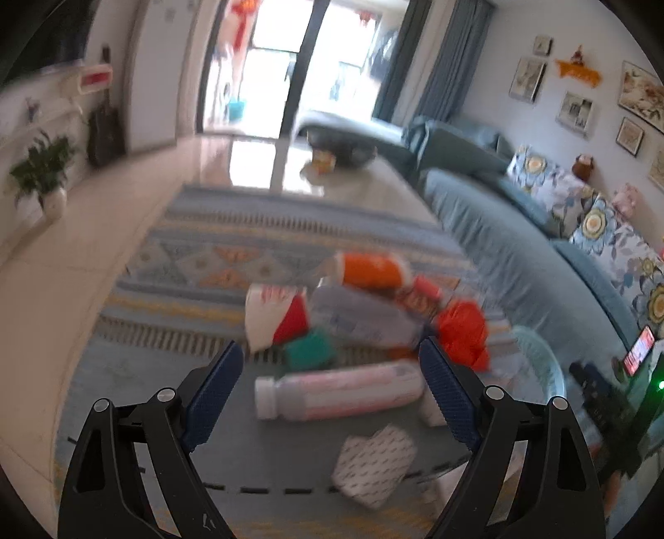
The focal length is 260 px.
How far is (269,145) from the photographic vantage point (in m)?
0.867

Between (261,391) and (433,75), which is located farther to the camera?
(433,75)

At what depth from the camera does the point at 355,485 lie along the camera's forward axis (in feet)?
0.543

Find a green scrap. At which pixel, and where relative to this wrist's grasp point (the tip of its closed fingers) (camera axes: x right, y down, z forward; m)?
[309, 350], offset (-0.023, 0.046, 0.132)

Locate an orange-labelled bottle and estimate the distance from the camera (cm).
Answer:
(369, 270), 35.6 cm

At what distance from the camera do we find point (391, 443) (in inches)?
8.05

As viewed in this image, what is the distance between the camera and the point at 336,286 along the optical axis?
0.986 ft

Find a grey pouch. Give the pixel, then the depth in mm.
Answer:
[361, 317], 293 mm

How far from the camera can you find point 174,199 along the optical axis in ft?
1.473

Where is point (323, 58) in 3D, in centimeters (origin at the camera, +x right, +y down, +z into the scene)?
(-8.7, -231.5, 201.0)

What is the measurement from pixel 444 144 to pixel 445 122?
1.324 meters

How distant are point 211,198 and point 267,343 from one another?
371 millimetres

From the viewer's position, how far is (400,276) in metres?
0.362

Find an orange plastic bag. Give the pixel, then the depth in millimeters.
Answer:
[463,332], 311 millimeters

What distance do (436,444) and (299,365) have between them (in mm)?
185

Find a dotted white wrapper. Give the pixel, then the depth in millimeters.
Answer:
(376, 464), 184 millimeters

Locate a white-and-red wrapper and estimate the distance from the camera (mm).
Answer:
(274, 315), 274 mm

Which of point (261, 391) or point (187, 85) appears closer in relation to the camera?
point (261, 391)

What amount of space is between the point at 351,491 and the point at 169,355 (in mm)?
229

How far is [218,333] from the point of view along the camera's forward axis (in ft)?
0.890

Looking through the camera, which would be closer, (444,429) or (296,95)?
(444,429)

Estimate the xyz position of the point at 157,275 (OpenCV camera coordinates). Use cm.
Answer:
(-24.7, 0.1, 30.2)

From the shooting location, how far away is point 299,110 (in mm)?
2086
